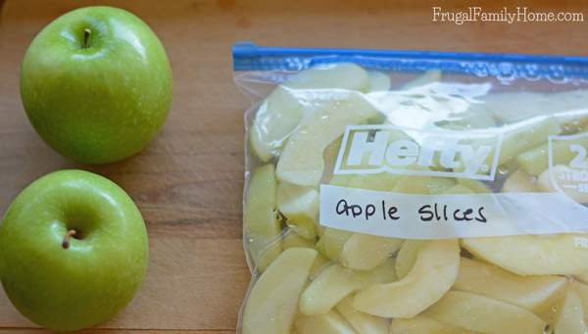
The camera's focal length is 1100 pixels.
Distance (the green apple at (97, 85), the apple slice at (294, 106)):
10 cm
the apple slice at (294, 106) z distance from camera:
56 cm
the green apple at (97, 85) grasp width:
8 cm
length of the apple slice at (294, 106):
7 cm
